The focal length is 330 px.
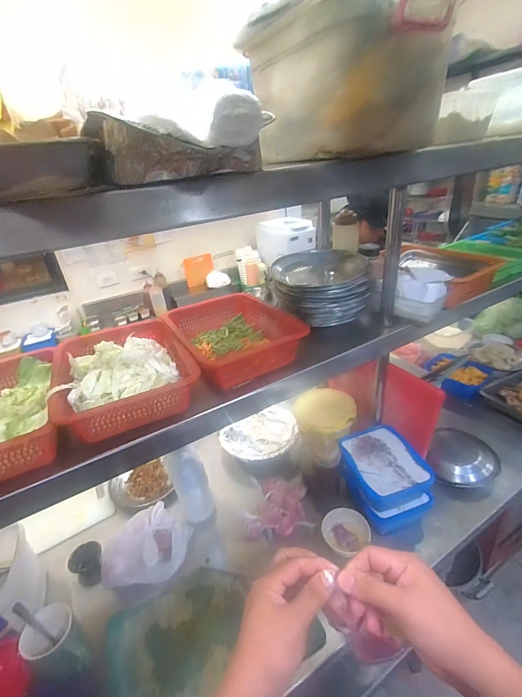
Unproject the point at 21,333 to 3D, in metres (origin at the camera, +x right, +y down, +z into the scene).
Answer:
(-1.380, -0.086, 1.912)

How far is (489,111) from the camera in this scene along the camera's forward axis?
27.28 inches

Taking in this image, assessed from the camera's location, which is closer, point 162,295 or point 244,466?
point 244,466

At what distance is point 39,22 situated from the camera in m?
1.748

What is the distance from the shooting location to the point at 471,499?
0.864m

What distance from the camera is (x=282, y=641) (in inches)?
12.12

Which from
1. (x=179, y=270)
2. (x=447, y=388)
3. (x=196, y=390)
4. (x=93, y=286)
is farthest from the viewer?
(x=179, y=270)

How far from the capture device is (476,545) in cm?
113.8

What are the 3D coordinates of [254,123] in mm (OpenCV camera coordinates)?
(-6, -213, 315)

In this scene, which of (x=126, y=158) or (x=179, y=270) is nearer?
(x=126, y=158)

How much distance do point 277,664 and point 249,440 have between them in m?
0.738

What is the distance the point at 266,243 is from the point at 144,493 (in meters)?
1.712

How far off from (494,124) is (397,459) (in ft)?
3.301

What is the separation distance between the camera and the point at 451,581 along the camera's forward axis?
1.072 metres

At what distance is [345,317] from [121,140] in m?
0.557

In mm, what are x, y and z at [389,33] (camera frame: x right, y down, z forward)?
(164, -402, 425)

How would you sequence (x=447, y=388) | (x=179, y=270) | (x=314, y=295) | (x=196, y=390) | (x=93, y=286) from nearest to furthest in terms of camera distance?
(x=196, y=390)
(x=314, y=295)
(x=447, y=388)
(x=93, y=286)
(x=179, y=270)

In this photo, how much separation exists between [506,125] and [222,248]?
1703 mm

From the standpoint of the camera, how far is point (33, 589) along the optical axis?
2.398ft

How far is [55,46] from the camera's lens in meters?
1.802

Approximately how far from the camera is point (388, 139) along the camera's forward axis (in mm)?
499

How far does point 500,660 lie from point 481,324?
1.518 m

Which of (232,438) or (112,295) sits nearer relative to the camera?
(232,438)
